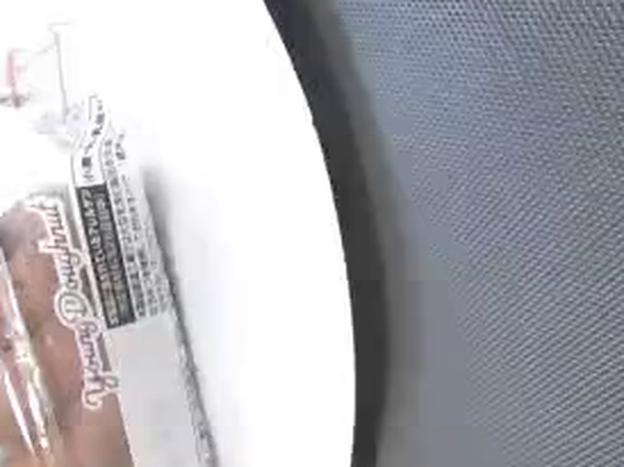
From the lens, the dish at pixel x=253, y=219 is about 6.2 inches away.
The surface at x=283, y=443 sits 6.3 inches from the camera.
Compared with the surface at x=470, y=14, the surface at x=310, y=78 is farther from the lens by 0.9 inches.
From the lens, the surface at x=347, y=445 is about 5.7 inches away.
Measured point to point, the dish at pixel x=253, y=219 and the surface at x=283, y=443 are 1.8 inches apart.
The camera is separated from the surface at x=568, y=142 by 4.4 inches.
In this image, the depth of the surface at x=392, y=317 is roughly 5.4 inches.
The 3D distance between the surface at x=310, y=78 and the surface at x=470, y=14 comes to 1.3 inches.
